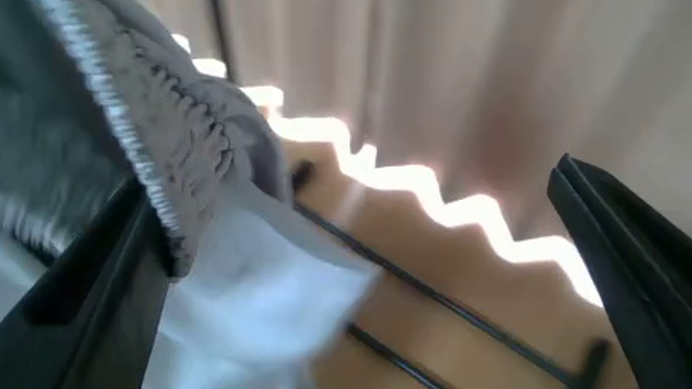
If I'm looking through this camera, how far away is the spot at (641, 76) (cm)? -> 65.8 cm
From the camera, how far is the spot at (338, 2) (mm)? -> 820 mm
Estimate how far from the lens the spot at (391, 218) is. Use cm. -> 108.3 cm
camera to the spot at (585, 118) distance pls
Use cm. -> 75.2 cm
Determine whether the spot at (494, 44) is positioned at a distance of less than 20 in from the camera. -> no
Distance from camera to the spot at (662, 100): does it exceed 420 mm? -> yes
